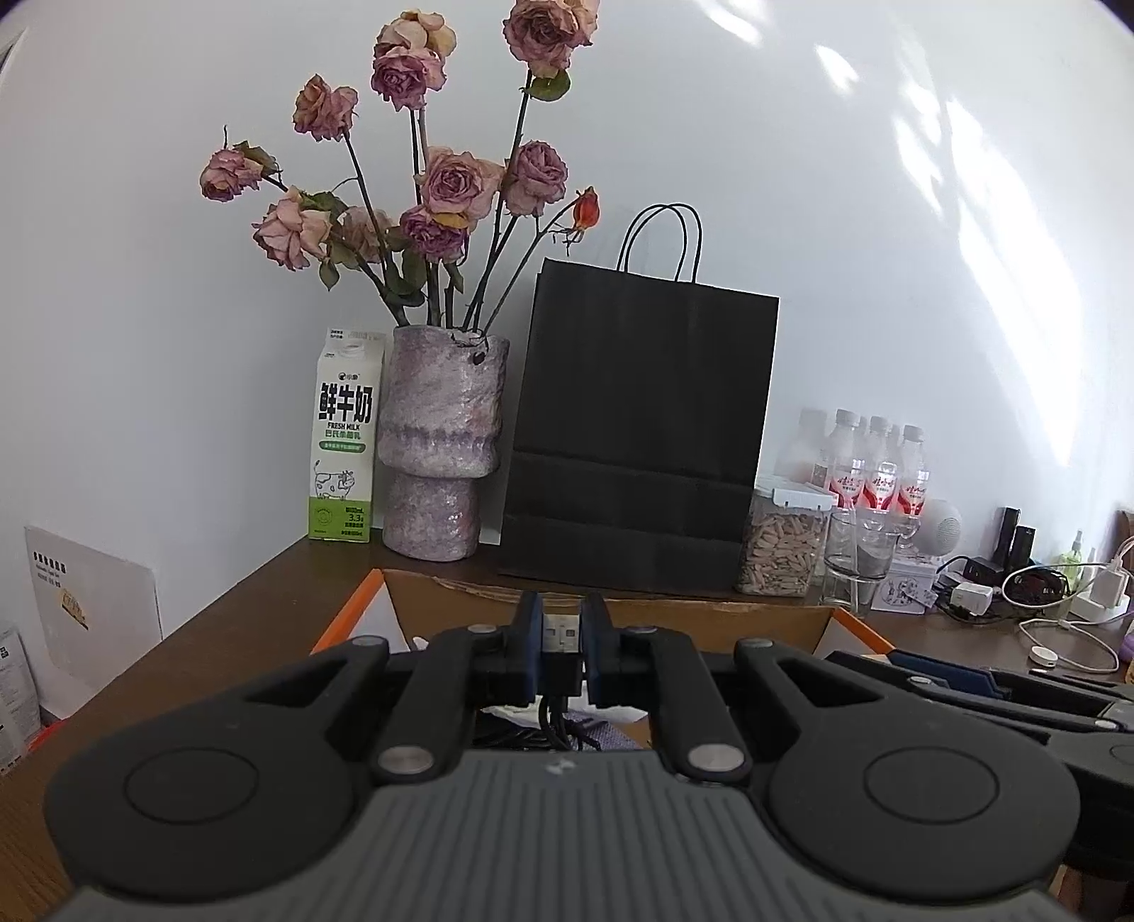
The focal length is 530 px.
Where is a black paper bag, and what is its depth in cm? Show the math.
Location: (643, 398)
Endpoints: (518, 415), (757, 451)
Size in pixels = √((757 − 518)² + (451 − 415)²) = 242 px
Actual size ≈ 24.5 cm
Depth = focal length × actual size ÷ size in pixels = 530 × 24.5 ÷ 242 = 53.7 cm
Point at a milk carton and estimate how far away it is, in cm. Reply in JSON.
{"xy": [337, 507], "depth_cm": 54.3}
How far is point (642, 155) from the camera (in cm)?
56.9
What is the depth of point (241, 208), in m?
0.566
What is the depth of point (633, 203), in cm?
58.0
